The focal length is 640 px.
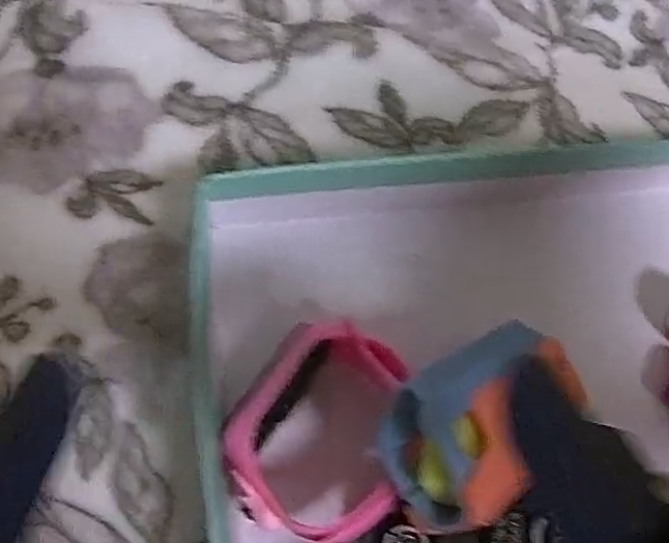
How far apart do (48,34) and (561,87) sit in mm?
218

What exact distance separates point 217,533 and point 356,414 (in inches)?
2.39

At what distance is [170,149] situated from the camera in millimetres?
217

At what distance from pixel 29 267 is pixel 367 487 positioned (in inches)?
5.09

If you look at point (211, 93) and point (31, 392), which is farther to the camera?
point (211, 93)

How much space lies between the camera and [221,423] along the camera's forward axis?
7.14 inches

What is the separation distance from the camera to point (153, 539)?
172mm

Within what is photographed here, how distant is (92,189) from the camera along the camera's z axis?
0.680 feet

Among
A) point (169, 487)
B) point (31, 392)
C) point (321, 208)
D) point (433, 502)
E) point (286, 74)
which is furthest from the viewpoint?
point (286, 74)

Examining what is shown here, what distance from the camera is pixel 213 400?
171 mm

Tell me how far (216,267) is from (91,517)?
89 millimetres

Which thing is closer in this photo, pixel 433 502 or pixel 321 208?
pixel 433 502

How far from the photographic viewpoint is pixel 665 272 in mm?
228

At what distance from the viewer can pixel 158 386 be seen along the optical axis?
0.189 m

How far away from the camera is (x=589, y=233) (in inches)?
9.00

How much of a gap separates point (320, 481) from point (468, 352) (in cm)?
5.8

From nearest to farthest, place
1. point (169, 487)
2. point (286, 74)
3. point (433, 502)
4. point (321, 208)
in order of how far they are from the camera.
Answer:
1. point (433, 502)
2. point (169, 487)
3. point (321, 208)
4. point (286, 74)

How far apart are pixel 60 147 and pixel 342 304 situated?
0.115 m

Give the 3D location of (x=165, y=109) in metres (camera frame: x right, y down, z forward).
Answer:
(-0.062, -0.059, 0.223)

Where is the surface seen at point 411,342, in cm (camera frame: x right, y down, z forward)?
(2.5, 2.3, 20.4)

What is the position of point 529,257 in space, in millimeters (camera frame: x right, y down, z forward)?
(70, -4, 221)

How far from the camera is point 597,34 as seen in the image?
272 millimetres

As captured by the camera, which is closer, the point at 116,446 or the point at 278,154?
the point at 116,446
